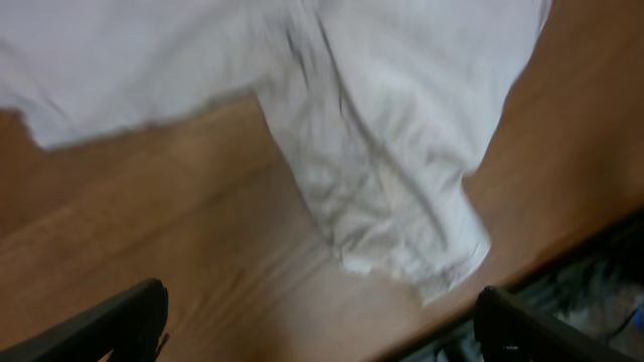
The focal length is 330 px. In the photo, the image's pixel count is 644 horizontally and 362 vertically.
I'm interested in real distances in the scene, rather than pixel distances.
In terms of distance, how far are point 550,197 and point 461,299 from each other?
0.549 feet

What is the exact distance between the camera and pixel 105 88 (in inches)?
12.27

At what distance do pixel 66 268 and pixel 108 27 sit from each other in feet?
0.832

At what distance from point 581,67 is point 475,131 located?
14.4cm

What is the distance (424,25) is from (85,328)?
36.1 cm

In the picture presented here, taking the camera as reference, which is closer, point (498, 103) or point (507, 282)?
point (498, 103)

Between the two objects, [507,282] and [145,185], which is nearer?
[145,185]

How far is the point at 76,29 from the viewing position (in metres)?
0.297

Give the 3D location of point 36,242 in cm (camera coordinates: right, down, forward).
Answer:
(-30.0, 6.4, 33.8)

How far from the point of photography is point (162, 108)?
1.056 ft

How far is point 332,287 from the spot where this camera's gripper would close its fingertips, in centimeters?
31.0

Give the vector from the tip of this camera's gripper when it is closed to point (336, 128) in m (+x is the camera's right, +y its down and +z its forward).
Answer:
(0.015, -0.091, 0.252)

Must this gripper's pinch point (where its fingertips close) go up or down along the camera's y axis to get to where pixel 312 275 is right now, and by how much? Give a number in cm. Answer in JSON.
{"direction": "down", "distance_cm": 7.6}

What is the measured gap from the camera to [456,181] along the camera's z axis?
0.368m

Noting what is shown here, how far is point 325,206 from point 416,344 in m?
0.224

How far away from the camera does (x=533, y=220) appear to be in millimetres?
402

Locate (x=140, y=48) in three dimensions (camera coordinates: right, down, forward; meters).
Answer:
(-0.174, -0.126, 0.307)

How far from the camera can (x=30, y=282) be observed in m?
0.347

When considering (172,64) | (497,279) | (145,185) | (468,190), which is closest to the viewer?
(172,64)

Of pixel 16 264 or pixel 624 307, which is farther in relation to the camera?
pixel 624 307

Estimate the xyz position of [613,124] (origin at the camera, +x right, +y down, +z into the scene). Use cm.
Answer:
(34.3, -6.8, 38.3)

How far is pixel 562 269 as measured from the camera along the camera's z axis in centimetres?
40.4

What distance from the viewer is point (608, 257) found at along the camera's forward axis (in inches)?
15.78

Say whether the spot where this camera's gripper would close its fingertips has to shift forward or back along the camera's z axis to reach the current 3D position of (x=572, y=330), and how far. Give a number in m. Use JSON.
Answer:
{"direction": "back", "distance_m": 0.029}

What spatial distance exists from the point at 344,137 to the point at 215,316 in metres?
0.256

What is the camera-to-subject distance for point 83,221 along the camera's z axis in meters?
0.338

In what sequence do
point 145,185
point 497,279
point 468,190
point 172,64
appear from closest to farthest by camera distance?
point 172,64 < point 145,185 < point 468,190 < point 497,279
